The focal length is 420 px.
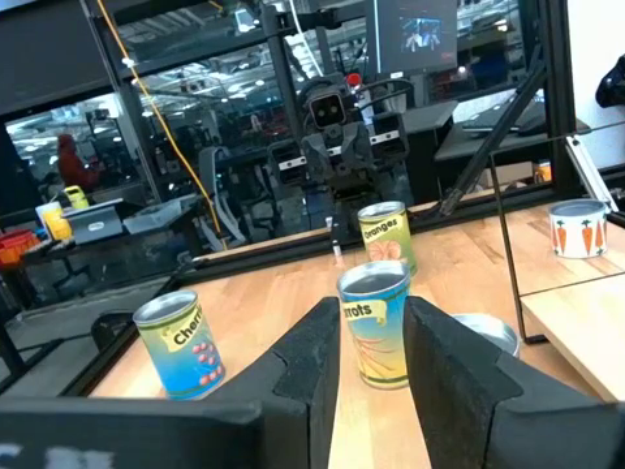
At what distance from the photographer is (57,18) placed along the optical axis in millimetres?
3090

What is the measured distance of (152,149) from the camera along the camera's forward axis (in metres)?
3.361

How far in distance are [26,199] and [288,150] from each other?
3.725 m

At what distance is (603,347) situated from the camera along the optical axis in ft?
0.948

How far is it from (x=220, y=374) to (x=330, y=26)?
110.3 cm

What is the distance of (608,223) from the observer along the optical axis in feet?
1.957

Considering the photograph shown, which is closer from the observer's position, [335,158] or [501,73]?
[335,158]

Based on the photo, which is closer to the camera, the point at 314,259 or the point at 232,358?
the point at 232,358

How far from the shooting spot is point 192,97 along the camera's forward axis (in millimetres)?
3372

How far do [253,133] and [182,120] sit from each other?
563 mm

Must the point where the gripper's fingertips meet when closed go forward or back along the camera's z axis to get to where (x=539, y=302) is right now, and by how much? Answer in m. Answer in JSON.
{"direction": "forward", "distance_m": 0.256}

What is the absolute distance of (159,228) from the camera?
195.2 centimetres

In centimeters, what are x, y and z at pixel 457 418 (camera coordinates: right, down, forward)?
(2.4, 3.1, 6.9)

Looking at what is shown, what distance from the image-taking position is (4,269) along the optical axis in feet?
6.746

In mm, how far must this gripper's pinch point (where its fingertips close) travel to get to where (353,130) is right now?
481

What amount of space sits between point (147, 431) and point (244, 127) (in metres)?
3.549

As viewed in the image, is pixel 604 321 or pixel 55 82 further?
pixel 55 82

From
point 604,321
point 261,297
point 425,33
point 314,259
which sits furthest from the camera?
point 425,33

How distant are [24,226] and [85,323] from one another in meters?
1.038

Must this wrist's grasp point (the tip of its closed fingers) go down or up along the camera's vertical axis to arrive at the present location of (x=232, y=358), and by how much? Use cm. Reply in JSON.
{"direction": "down", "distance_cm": 12.9}

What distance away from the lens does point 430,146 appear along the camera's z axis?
3.492 ft

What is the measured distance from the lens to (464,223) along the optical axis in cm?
74.2

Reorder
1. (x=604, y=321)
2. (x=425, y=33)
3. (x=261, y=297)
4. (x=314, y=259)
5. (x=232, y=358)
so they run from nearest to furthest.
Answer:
1. (x=604, y=321)
2. (x=232, y=358)
3. (x=261, y=297)
4. (x=314, y=259)
5. (x=425, y=33)

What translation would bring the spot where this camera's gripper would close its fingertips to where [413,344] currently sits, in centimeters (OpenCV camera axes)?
(0.8, 0.4, -1.6)

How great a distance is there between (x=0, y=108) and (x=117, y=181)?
951 millimetres

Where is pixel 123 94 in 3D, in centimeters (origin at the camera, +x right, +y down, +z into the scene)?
(-142.2, -105.3, 322.7)

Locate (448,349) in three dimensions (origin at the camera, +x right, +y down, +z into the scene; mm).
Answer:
(24, 21, 74)
